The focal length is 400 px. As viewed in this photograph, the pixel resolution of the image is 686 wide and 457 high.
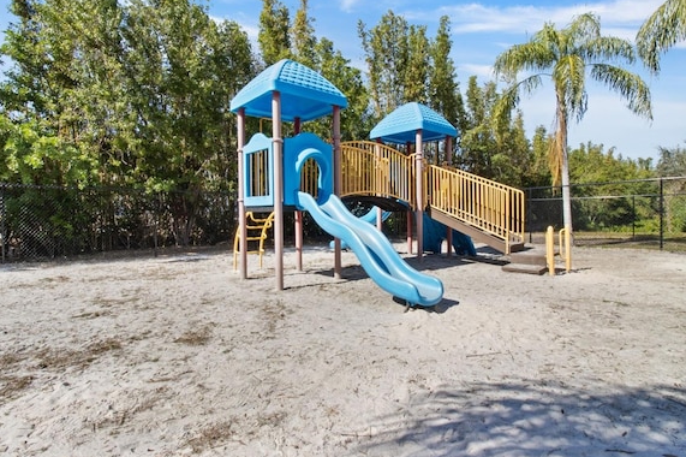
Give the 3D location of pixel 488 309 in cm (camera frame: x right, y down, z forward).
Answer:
(193, 108, 531)

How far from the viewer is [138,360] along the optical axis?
12.5 ft

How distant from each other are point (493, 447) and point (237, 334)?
3040 mm

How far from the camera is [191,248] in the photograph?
47.4 ft

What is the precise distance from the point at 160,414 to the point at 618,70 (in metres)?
16.0

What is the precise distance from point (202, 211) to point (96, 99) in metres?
5.25

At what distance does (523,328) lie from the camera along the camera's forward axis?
461cm

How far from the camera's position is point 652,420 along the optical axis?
8.74ft

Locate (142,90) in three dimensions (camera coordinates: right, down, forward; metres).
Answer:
(-6.17, -4.23, 12.08)

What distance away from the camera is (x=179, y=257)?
39.0ft

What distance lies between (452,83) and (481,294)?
56.1ft

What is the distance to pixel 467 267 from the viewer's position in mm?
9439

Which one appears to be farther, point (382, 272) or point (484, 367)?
point (382, 272)

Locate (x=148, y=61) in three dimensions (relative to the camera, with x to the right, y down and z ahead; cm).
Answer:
(-600, -513, 1210)

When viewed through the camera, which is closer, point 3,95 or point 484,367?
point 484,367

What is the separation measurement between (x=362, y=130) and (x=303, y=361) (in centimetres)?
1524

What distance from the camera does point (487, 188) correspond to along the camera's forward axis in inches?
366

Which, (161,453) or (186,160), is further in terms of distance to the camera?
(186,160)

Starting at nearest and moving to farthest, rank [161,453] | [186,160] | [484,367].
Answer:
[161,453], [484,367], [186,160]

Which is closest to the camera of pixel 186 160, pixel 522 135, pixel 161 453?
pixel 161 453

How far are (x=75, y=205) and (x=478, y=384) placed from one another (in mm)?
13085

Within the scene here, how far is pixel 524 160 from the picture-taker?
26.0m

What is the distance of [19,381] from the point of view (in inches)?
132
